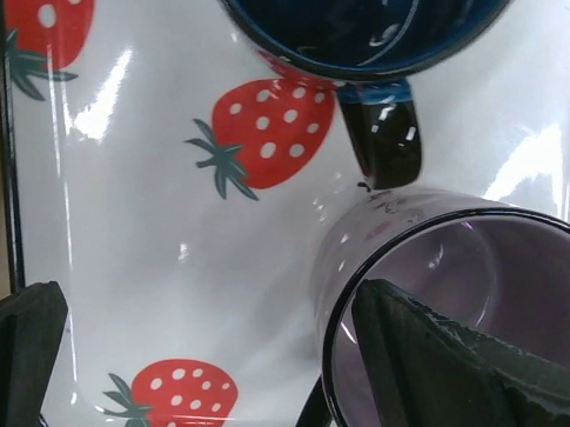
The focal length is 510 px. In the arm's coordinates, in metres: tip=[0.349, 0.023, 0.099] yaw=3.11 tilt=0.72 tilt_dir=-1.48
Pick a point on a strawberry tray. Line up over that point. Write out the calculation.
Strawberry tray: at (175, 248)
Spot straight below the gripper: (237, 241)
Error right in the picture ~ -0.028 m
Error up in the picture ~ -0.004 m
Picture right, in the arm's axes = (cos(yaw), sin(yaw)) = (cos(3.11), sin(3.11)) = (-1.000, 0.032)
Picture up, in the arm's axes = (-sin(yaw), cos(yaw)) = (-0.032, -1.000)
Move = error right * picture right + error up * picture up = -0.028 * (-1.000, 0.032) + (-0.004) * (-0.032, -1.000) = (0.028, 0.003) m
Goal = tip + move = (0.349, 0.023) + (0.028, 0.003) = (0.377, 0.026) m
Distance to move = sqrt(0.028**2 + 0.003**2) = 0.028 m
Lined up before the move (within 0.02 m)? 0.028 >= 0.02, so no
